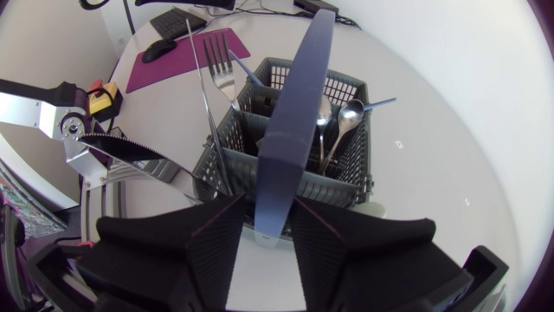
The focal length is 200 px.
Prompt: Compute the norm of the vector from the blue handle at (299,113) to the spot at pixel (408,47). I need it in centimeters.
Response: Approximately 76.2 centimeters

Prompt: Need depth of the blue handle at (299,113) from the camera. I need it in centimeters.
Response: Approximately 7.9 centimeters

Prompt: I'd like the distance from the camera to the spot at pixel (133,209). I need it in centimeters.
Response: Approximately 24.3 centimeters

Prompt: Depth to the spot at pixel (408,47), please. I need it in centimeters.
Response: Approximately 52.8 centimeters

Prompt: What's the range from the camera to the spot at pixel (241,289), in centimeters?
Response: Approximately 19.4 centimeters

